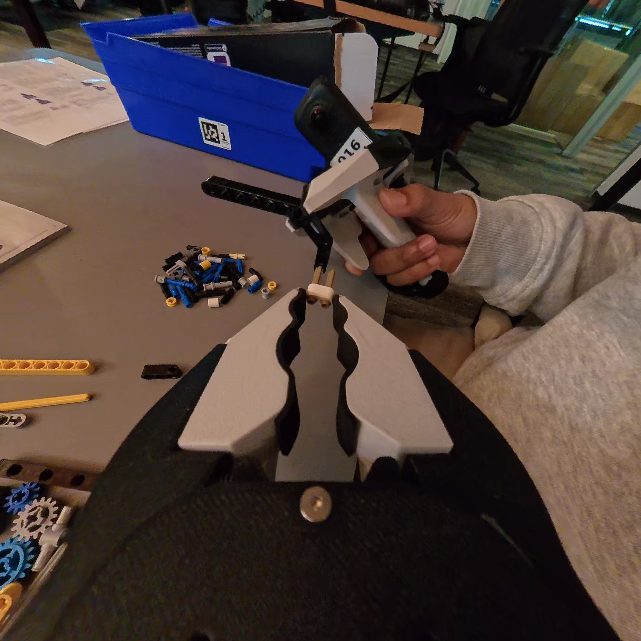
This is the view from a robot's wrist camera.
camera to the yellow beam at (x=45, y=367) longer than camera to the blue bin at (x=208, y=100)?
No
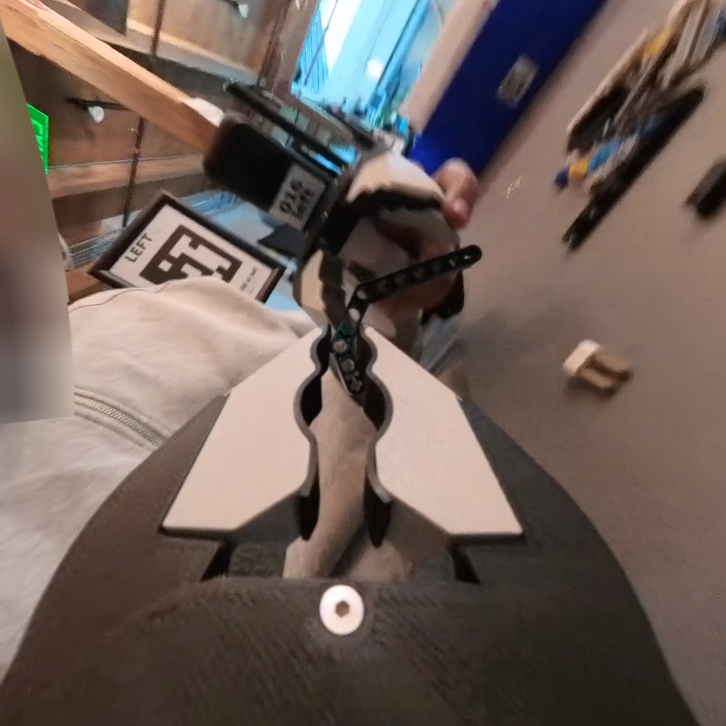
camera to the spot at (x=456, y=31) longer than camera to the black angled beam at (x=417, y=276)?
Yes
